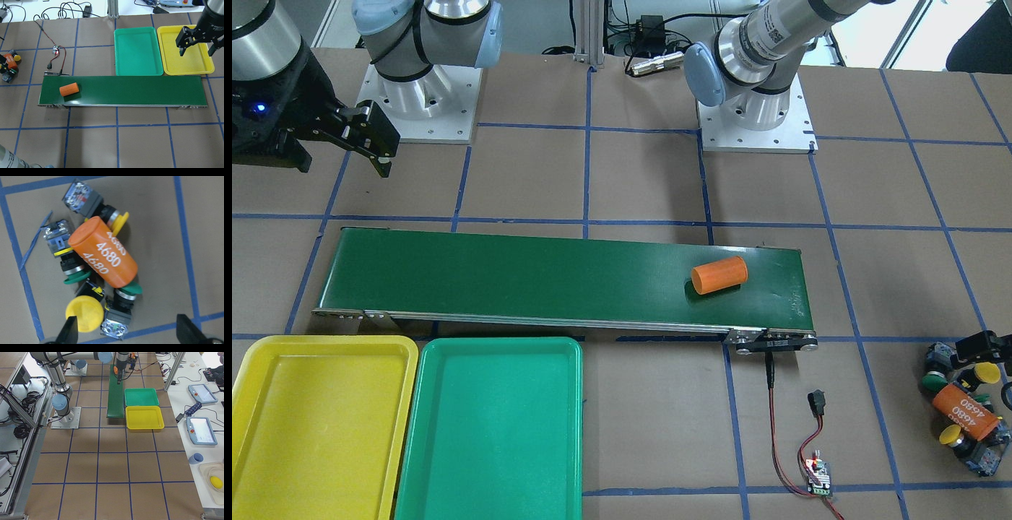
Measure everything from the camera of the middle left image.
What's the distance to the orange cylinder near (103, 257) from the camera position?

Maybe 17.2 centimetres.

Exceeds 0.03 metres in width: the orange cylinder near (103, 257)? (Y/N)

Y

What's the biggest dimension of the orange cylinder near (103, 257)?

My estimate is 8.9 centimetres.

